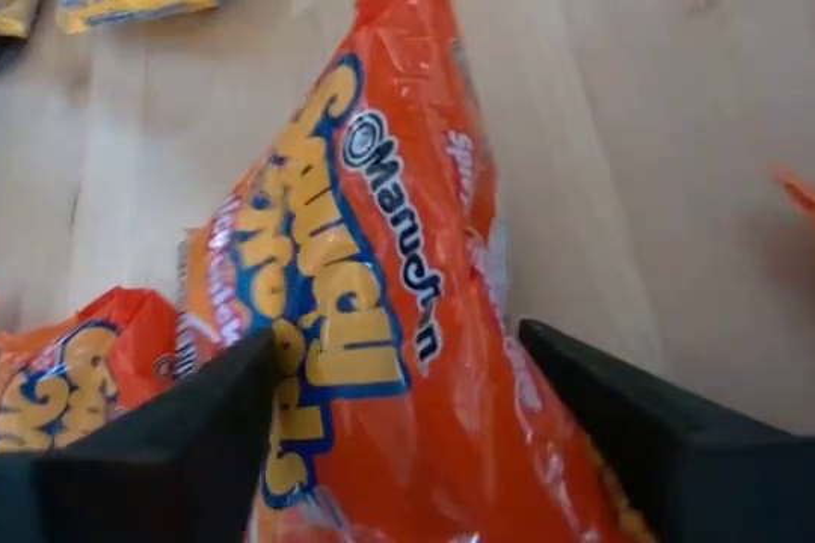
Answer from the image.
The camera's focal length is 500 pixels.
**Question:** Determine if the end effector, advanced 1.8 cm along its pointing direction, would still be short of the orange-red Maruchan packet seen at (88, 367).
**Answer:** Yes

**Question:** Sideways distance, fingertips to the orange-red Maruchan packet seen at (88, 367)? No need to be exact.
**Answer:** It's 10 cm left.

